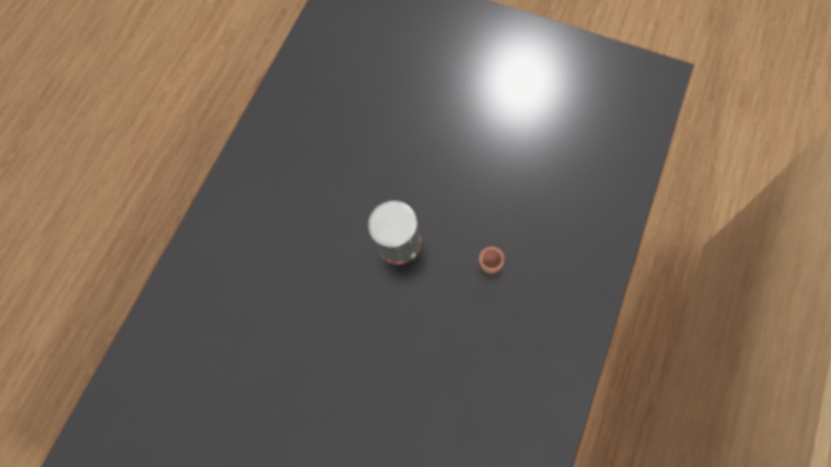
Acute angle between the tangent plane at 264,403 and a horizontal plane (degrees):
0 deg
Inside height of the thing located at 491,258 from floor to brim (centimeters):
2.5 cm
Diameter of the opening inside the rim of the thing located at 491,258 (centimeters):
3.4 cm
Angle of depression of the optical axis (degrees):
72 deg
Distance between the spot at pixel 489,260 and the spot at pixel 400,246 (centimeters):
16.8 cm
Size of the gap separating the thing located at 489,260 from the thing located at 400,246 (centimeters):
10.4 cm
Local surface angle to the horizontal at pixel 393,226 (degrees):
0 deg
